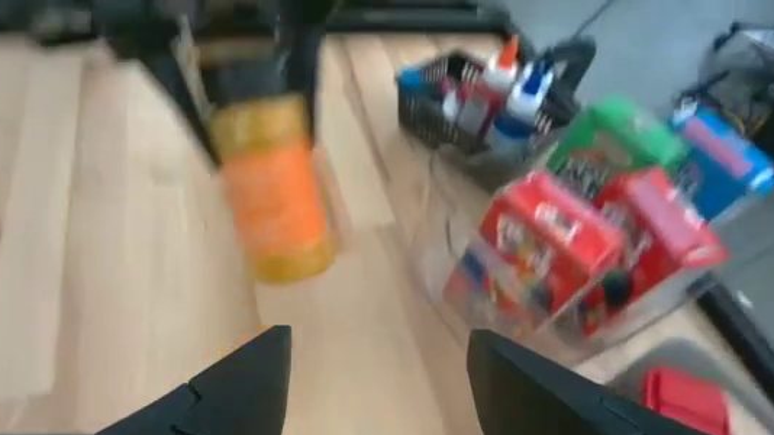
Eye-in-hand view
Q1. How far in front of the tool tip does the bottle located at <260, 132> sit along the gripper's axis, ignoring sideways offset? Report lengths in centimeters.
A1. about 12.8 cm

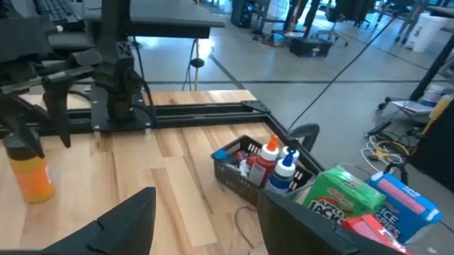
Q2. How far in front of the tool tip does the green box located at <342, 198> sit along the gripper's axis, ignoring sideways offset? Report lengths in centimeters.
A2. about 21.4 cm

